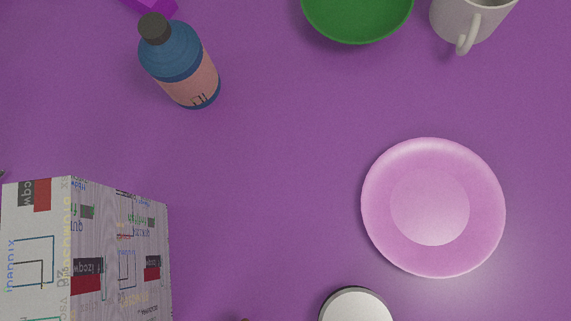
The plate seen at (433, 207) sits 472 millimeters from the camera.
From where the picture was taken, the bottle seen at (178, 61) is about 418 millimeters away.
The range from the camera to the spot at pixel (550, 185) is 473 millimeters.
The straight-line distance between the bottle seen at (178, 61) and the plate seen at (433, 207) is 338 millimeters.
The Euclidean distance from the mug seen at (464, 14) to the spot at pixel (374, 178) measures 219 millimeters.
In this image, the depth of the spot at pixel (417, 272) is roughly 447 millimeters.
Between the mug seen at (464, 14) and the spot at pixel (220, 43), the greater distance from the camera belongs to the spot at pixel (220, 43).
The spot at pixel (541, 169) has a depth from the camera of 477 millimeters.
